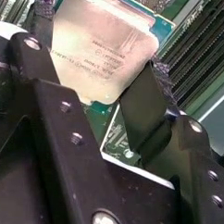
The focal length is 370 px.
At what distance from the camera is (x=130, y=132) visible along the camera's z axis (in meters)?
0.146

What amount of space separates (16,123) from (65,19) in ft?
0.193

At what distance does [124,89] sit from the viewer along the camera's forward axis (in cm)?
15.8

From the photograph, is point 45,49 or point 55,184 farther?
point 45,49

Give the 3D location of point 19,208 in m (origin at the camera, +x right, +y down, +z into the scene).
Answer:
(-0.016, 0.017, 0.065)

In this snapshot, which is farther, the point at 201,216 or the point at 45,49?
the point at 45,49

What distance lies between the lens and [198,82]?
0.242 meters

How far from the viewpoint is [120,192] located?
3.30 inches

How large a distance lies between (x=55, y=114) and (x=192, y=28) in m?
0.155

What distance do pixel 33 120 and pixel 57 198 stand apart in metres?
0.022

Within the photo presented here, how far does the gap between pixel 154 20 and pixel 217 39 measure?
0.302 ft

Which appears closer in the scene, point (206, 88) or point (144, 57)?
point (144, 57)

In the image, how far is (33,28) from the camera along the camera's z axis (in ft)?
0.402

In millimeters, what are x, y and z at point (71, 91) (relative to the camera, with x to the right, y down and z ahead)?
(-10, -5, 93)

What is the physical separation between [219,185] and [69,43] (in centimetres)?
7.5

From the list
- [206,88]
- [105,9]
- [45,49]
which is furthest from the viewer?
[206,88]

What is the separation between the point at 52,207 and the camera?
2.65 inches

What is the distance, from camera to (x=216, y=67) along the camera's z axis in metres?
0.235

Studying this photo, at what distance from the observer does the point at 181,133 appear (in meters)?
0.120

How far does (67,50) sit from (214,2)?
0.104 meters

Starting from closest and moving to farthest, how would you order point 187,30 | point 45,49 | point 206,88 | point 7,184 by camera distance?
1. point 7,184
2. point 45,49
3. point 187,30
4. point 206,88

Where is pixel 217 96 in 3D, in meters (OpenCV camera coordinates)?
(0.068, -0.010, 0.248)

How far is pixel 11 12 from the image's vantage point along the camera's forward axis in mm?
197
